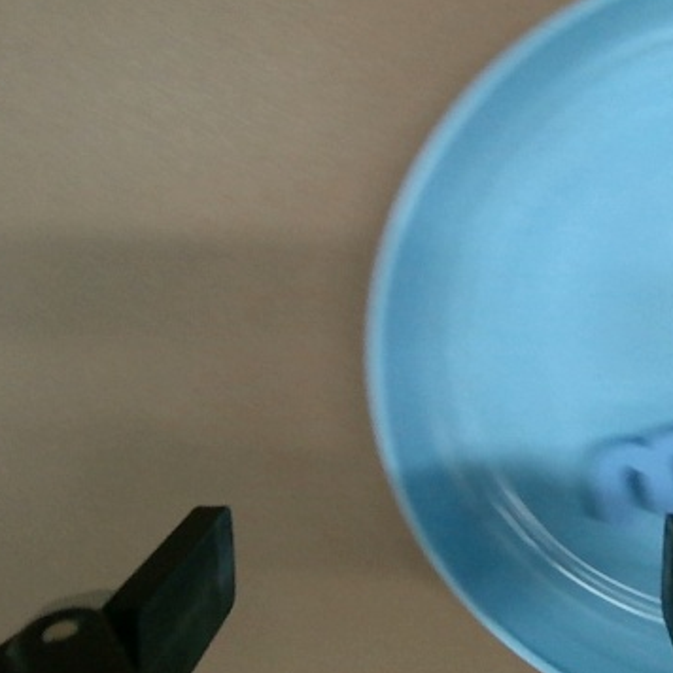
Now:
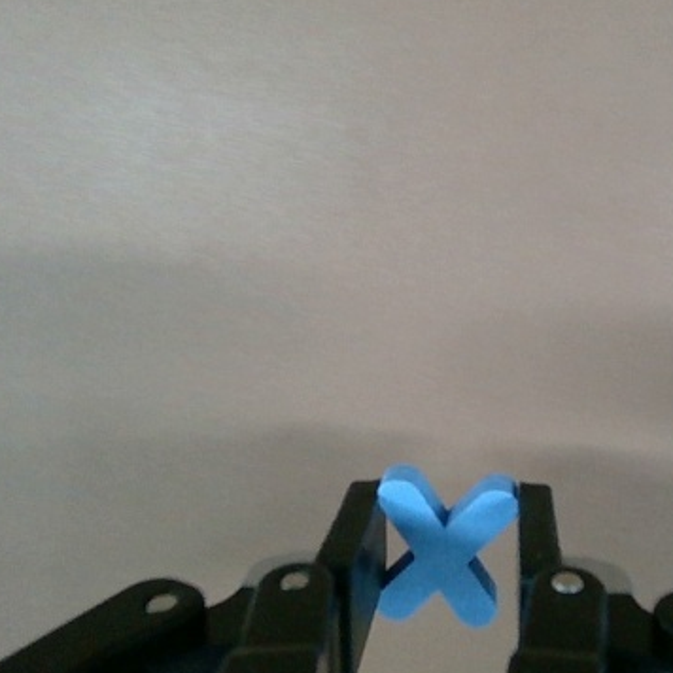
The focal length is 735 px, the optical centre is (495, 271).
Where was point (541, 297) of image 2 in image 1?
[103, 74]
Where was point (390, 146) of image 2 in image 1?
out of view
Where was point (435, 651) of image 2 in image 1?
[38, 426]
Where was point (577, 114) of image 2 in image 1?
out of view
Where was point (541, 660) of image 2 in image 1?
on the gripper
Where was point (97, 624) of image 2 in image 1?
on the gripper
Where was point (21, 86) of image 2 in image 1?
out of view
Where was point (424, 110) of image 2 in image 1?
out of view
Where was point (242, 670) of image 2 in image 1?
on the gripper
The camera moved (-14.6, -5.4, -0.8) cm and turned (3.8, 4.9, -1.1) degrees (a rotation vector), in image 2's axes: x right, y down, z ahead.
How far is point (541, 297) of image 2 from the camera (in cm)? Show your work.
In image 1: (103, 74)
Lens distortion: small
Corrected for the turn = (103, 74) rotated by (-3.8, -4.9, 1.1) degrees = (29, 109)
Parallax in x = 29 - 541 = -512 px
Pixels from centre = 29 - 495 = -466 px
Depth = (focal length * move right - pixels from centre * move ahead) / parallax = (735 * (-14.6) - (-466) * (-0.8)) / (-512) = (-10731 - 372.8) / (-512) = -11103.8 / (-512) = 21.7 cm
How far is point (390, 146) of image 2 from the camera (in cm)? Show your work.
In image 1: out of view, so can't triangulate
Depth ~ 21.4 cm
